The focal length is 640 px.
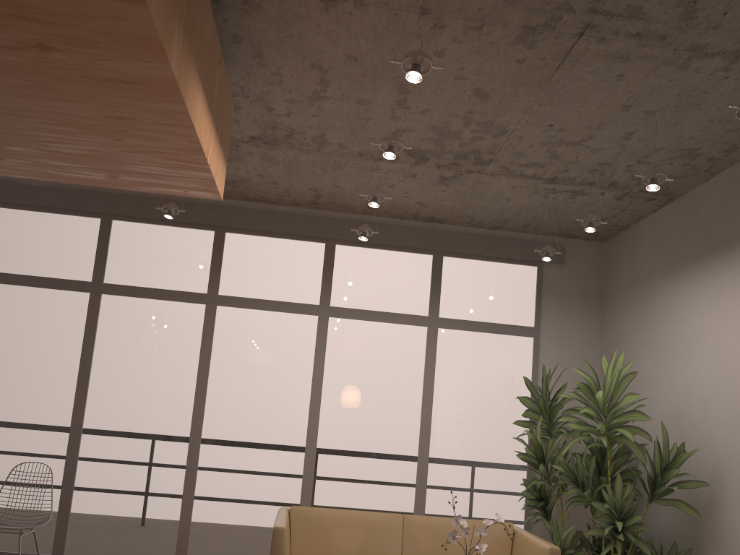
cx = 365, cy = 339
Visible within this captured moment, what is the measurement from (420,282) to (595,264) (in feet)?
5.65

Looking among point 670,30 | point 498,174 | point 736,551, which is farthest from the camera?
point 498,174

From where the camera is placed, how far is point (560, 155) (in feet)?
14.5

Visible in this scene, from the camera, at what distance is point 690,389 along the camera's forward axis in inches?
180

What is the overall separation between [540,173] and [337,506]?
3261 mm

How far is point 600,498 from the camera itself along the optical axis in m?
4.67

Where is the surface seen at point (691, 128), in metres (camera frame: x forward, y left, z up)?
(3.89, -1.99, 1.29)

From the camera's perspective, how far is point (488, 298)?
19.8ft

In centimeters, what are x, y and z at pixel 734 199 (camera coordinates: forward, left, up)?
(428, -248, 94)

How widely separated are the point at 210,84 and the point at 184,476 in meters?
3.64

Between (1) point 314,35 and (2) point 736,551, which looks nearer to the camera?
(1) point 314,35

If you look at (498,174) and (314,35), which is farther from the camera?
(498,174)

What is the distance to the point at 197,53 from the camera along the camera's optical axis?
262 cm

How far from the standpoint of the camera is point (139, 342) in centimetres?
568

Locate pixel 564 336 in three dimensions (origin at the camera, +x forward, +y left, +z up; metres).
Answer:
(6.05, -1.89, 0.03)

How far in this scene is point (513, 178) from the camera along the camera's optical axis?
16.0ft

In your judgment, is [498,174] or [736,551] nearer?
[736,551]

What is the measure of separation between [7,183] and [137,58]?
4277mm

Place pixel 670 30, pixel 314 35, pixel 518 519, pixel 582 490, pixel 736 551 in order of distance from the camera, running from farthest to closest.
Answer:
pixel 518 519 > pixel 582 490 > pixel 736 551 > pixel 314 35 > pixel 670 30

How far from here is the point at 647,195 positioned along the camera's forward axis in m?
4.98

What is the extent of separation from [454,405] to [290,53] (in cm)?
345

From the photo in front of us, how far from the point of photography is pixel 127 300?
5.72 meters

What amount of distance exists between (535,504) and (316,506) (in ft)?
6.16
